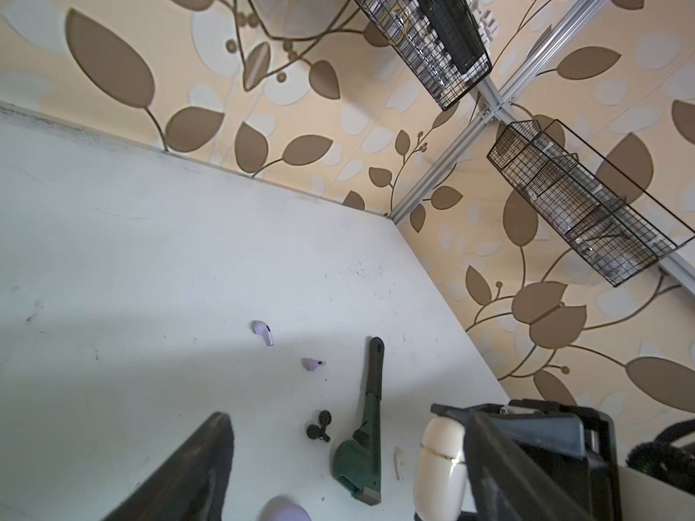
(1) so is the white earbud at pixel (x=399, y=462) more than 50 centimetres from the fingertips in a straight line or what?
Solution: No
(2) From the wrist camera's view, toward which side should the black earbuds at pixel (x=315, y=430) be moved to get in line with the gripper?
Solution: Right
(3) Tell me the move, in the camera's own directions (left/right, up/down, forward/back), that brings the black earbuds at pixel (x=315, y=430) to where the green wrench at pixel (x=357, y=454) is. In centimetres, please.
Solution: 4.7 centimetres right, then 2.6 centimetres down, then 0.0 centimetres back
